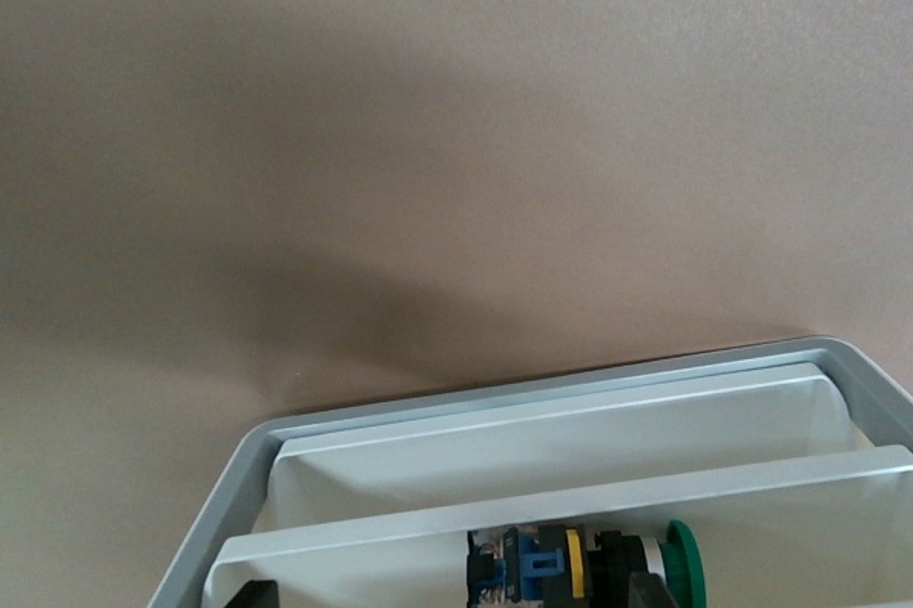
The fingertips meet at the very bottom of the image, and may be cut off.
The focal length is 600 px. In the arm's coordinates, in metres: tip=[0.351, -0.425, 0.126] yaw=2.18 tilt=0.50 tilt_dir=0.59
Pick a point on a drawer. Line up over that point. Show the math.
Drawer: at (582, 521)
Going straight down, the gripper lands at: (474, 342)
Error right in the picture ≈ 0.040 m
Error up in the picture ≈ -0.017 m
Picture right, in the arm's axes = (cos(yaw), sin(yaw)) = (cos(2.18), sin(2.18)) = (-0.572, 0.820)
Picture up, in the arm's axes = (-sin(yaw), cos(yaw)) = (-0.820, -0.572)
Move = error right × picture right + error up × picture up = 0.040 × (-0.572, 0.820) + (-0.017) × (-0.820, -0.572) = (-0.009, 0.043) m
Target = tip + move = (0.351, -0.425) + (-0.009, 0.043) = (0.342, -0.382) m
Length of the move = √((-0.009)² + 0.043²) = 0.044 m
Lined up before moving (within 0.02 m)? 0.044 ≥ 0.02, so no
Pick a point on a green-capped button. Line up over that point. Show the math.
Green-capped button: at (591, 571)
Going straight down, the gripper lands at: (474, 342)
Error right in the picture ≈ 0.041 m
Error up in the picture ≈ -0.023 m
Picture right, in the arm's axes = (cos(yaw), sin(yaw)) = (cos(2.18), sin(2.18)) = (-0.572, 0.820)
Picture up, in the arm's axes = (-sin(yaw), cos(yaw)) = (-0.820, -0.572)
Move = error right × picture right + error up × picture up = 0.041 × (-0.572, 0.820) + (-0.023) × (-0.820, -0.572) = (-0.005, 0.047) m
Target = tip + move = (0.351, -0.425) + (-0.005, 0.047) = (0.346, -0.378) m
Length of the move = √((-0.005)² + 0.047²) = 0.047 m
Lined up before moving (within 0.02 m)? 0.047 ≥ 0.02, so no
